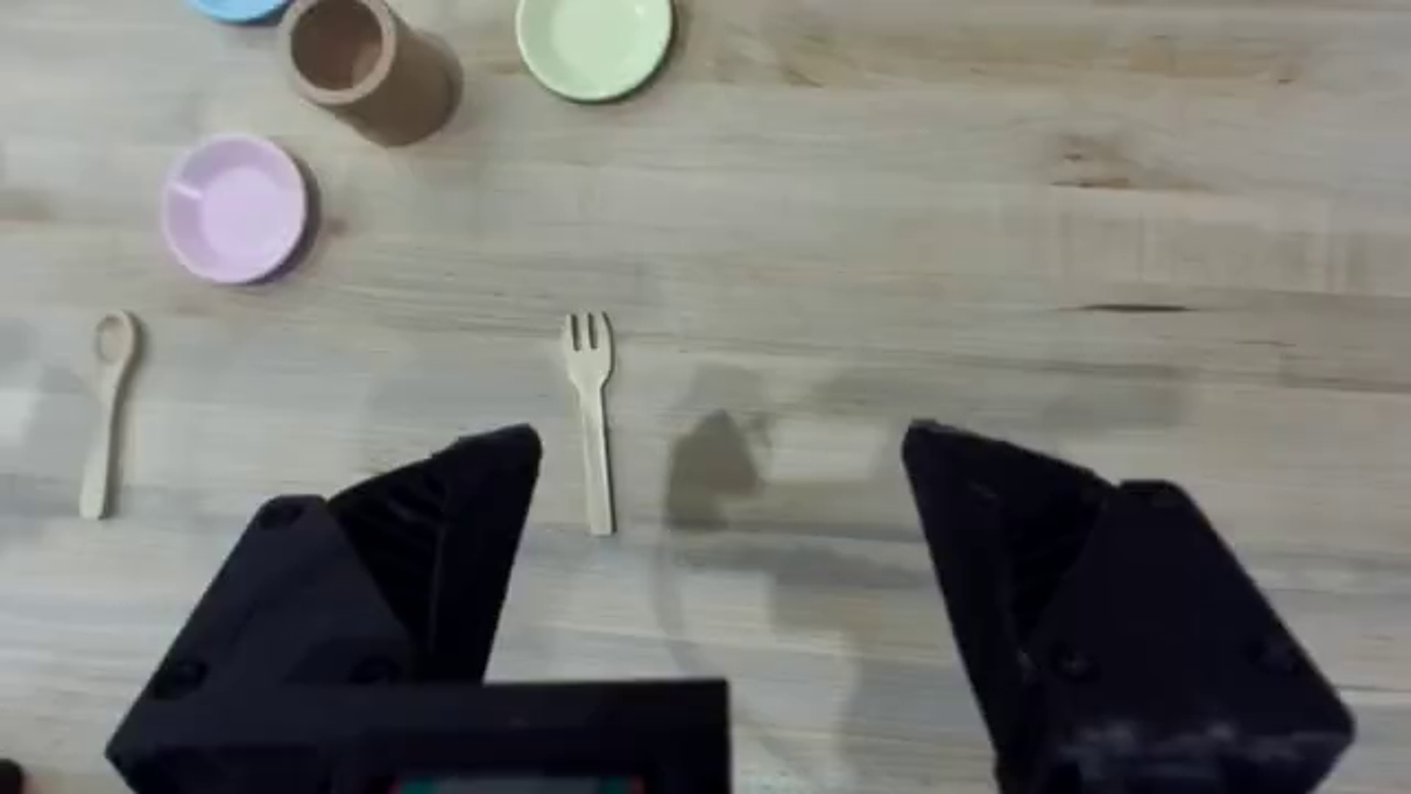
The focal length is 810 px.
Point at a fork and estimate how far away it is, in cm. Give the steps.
Pixel: (585, 327)
Edge pixels: (587, 314), (589, 525)
Apparent size = sqrt((589 - 587)^2 + (525 - 314)^2) = 211 px
True size: about 10.6 cm
Distance = focal length * true size / apparent size = 810 * 10.6 / 211 = 40.7 cm
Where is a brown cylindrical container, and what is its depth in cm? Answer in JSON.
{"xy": [369, 69], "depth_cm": 40.0}
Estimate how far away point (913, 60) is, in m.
0.402
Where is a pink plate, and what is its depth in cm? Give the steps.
Pixel: (237, 190)
Edge pixels: (234, 135), (234, 283)
Apparent size = 283 - 135 = 148 px
True size: about 7.7 cm
Distance = focal length * true size / apparent size = 810 * 7.7 / 148 = 42.1 cm
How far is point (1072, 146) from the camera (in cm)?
39.4
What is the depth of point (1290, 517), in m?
0.378
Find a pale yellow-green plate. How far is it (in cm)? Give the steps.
Pixel: (596, 43)
Edge pixels: (521, 50), (666, 50)
Apparent size = 666 - 521 = 145 px
True size: about 7.4 cm
Distance = focal length * true size / apparent size = 810 * 7.4 / 145 = 41.3 cm
